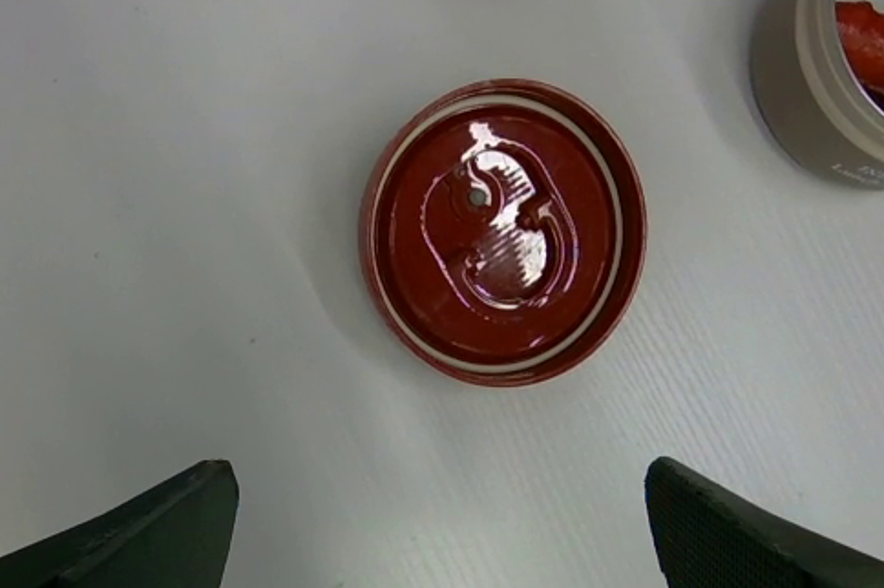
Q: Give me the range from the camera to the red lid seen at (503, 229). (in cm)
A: Roughly 28 centimetres
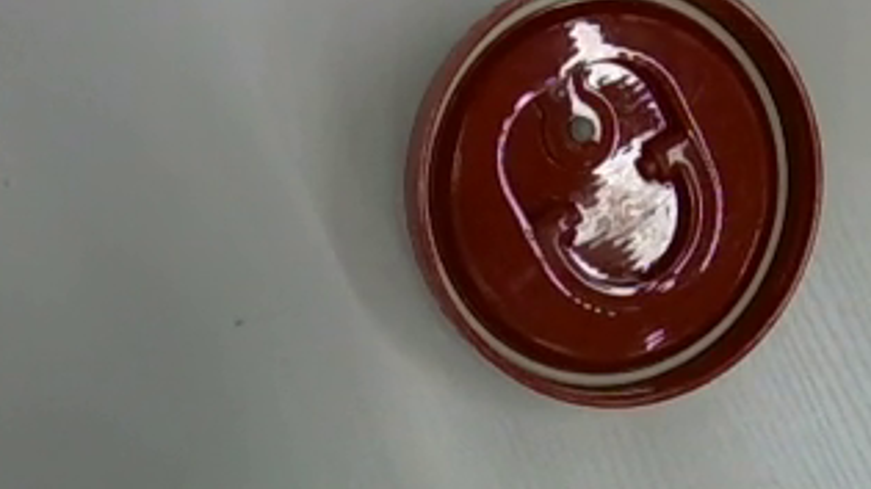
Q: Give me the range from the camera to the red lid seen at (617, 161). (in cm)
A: Roughly 30 centimetres
